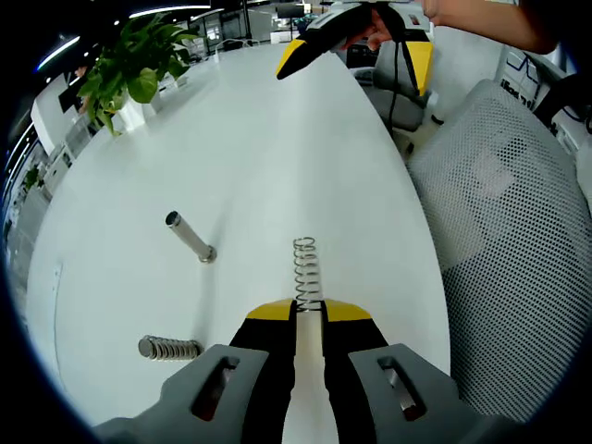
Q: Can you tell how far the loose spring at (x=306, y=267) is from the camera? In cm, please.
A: The loose spring at (x=306, y=267) sits 14.7 centimetres from the camera.
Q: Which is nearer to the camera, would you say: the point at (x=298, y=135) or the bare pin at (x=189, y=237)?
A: Measured from the camera, the closer of the point at (x=298, y=135) and the bare pin at (x=189, y=237) is the bare pin at (x=189, y=237).
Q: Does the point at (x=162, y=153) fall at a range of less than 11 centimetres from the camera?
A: no
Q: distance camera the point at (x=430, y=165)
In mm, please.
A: The point at (x=430, y=165) has a depth from the camera of 187 millimetres.
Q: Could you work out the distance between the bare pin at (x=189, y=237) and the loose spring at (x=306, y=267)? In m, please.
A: The distance from the bare pin at (x=189, y=237) to the loose spring at (x=306, y=267) is 0.090 metres.
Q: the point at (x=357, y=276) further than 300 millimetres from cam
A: no
